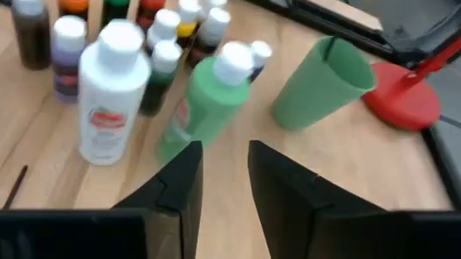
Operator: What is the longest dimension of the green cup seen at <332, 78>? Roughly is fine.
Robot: 129 mm
